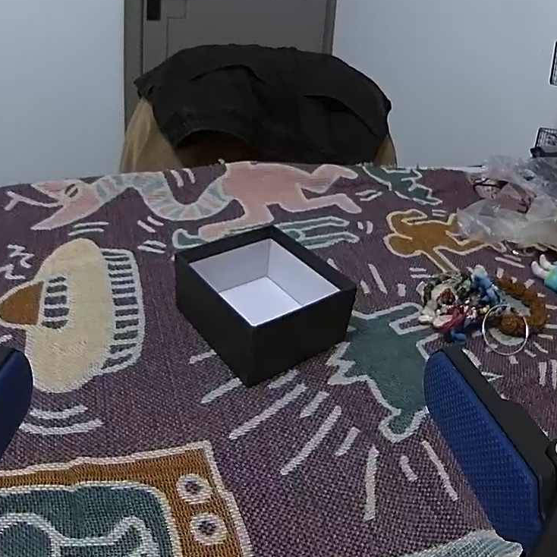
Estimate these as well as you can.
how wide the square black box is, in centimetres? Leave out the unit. 12.2
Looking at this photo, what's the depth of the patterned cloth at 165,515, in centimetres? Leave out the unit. 23.1
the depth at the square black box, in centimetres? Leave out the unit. 32.1
